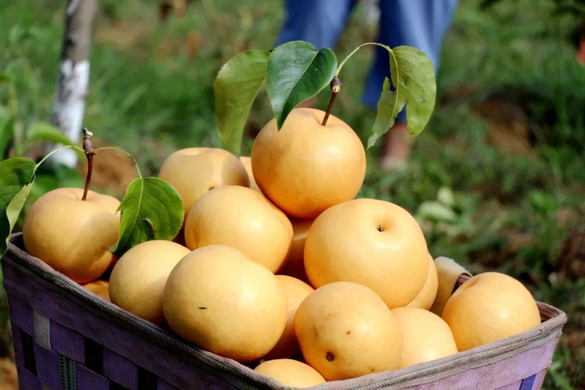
range the pear stem @ (89, 159) to the basket handle @ (447, 281) (m) = 0.289
range the green leaf @ (238, 95) to the yellow pear @ (368, 249) (m) = 0.178
range the spot at pixel (224, 228) to the spot at pixel (310, 139) (m) = 0.092
range the spot at pixel (411, 240) to the spot at pixel (379, 265) (m) = 0.031
the pear stem @ (89, 159) distance from lens (m) = 0.826
depth of the green leaf @ (238, 95) (m) = 0.877
